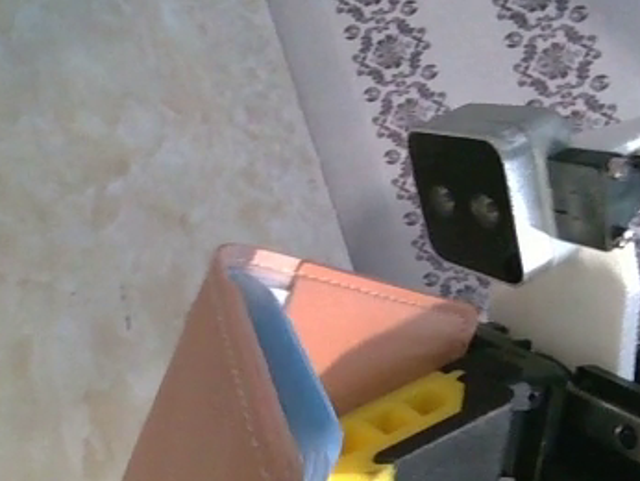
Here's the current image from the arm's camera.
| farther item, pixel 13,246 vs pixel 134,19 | Pixel 134,19 |
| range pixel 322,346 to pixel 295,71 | 565 millimeters |
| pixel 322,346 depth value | 172 millimeters |
